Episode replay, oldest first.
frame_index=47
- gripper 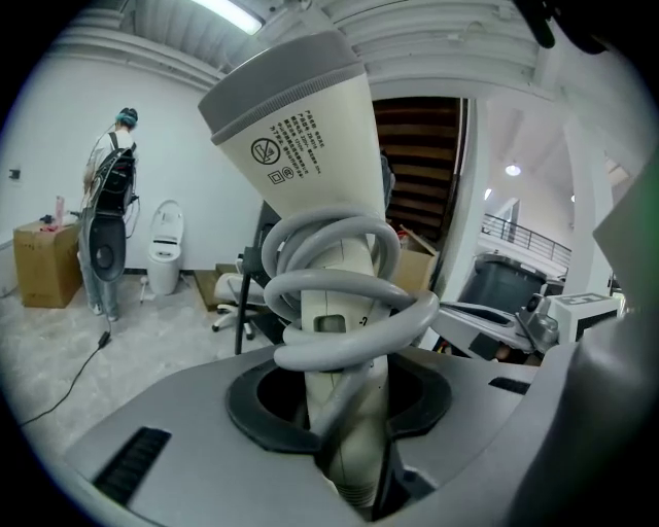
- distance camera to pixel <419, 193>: 194 centimeters
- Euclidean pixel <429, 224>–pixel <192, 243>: 351 centimeters
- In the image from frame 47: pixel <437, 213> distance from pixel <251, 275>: 246 centimeters
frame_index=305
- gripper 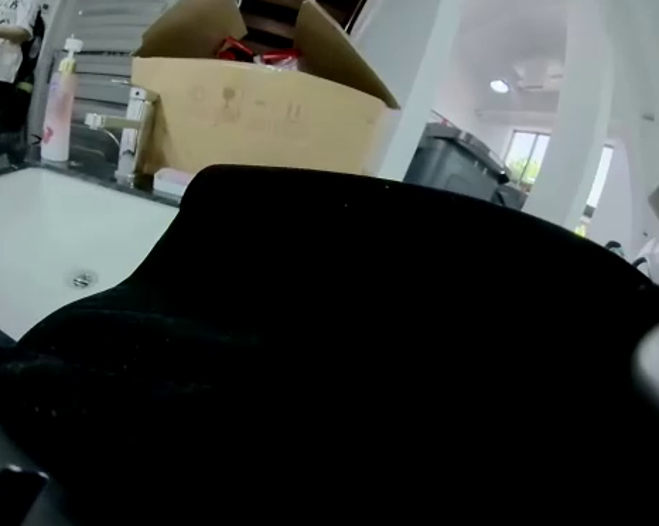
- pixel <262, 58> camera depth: 44 centimeters
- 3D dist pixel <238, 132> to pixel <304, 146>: 13 centimeters
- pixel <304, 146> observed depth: 36 centimeters
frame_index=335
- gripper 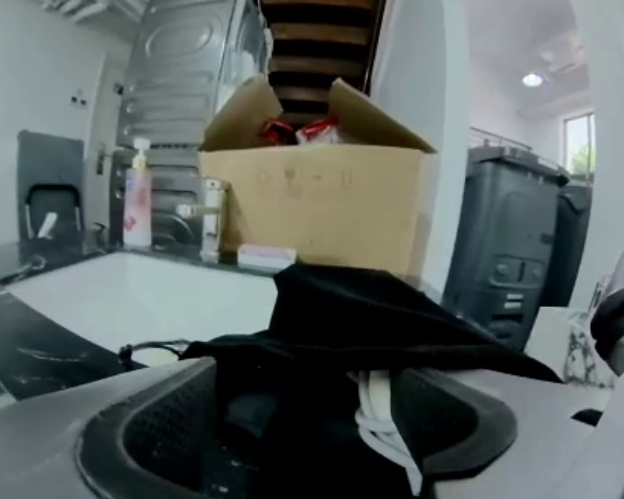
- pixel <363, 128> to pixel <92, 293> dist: 67 centimeters
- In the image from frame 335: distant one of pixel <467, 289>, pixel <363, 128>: pixel <467, 289>
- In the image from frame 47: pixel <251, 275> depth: 83 centimeters
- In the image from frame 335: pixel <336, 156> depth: 46 centimeters
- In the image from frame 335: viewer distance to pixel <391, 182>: 46 centimeters
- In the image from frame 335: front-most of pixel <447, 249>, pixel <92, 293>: pixel <92, 293>
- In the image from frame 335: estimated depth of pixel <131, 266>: 40 centimeters
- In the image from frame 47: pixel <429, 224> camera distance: 225 centimeters
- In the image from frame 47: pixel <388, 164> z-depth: 138 centimeters
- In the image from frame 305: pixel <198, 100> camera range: 27 centimeters
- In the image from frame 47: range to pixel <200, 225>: 168 centimeters
